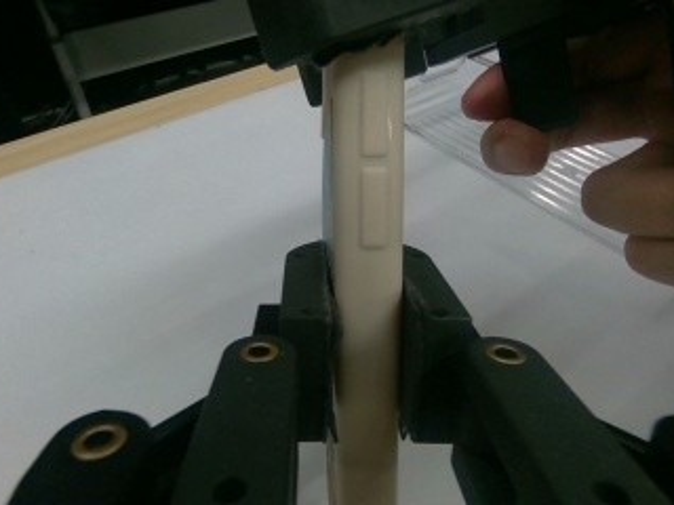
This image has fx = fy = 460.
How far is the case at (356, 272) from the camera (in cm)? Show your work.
Real size ~ 1.3 cm
Edge pixels: (331, 272), (401, 272)
Size in the image = 401 - 331 = 70 px
Distance from the camera = focal length * real size / size in the image = 460 * 1.3 / 70 = 8.5 cm
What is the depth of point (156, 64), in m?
1.74
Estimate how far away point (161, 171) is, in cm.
32.6
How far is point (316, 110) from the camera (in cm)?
38.8
